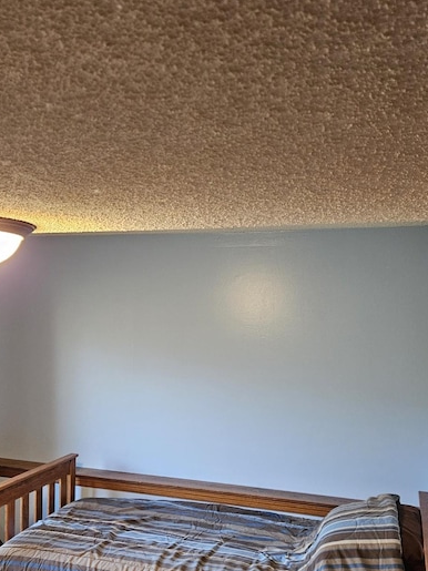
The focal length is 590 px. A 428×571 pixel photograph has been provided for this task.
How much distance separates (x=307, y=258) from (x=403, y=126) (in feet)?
9.30

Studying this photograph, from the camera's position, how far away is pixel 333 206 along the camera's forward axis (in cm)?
109

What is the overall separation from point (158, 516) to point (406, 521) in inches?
50.7

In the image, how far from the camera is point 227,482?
11.2 feet

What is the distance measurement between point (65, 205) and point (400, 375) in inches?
102

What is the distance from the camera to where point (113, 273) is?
3.72 meters

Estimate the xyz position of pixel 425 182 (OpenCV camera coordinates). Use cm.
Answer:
(29, -14, 84)

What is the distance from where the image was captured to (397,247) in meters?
3.27

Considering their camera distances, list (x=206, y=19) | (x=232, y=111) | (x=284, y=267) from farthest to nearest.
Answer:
(x=284, y=267) → (x=232, y=111) → (x=206, y=19)

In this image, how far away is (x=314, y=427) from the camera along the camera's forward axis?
3.31 meters

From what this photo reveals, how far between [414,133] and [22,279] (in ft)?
11.7

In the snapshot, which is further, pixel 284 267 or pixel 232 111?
pixel 284 267

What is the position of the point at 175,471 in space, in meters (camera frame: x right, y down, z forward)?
(-0.24, 1.15, 3.53)

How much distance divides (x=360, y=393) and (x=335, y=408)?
0.54 feet

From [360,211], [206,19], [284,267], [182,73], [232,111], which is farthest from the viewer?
[284,267]

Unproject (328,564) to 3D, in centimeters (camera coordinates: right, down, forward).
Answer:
(44, 106, 217)

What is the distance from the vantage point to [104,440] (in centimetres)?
367

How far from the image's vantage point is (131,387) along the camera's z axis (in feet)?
11.9

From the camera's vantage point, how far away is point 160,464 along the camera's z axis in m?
3.56

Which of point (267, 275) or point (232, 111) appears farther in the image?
point (267, 275)

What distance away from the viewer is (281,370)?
11.1 feet

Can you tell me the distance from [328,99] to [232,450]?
3156 mm
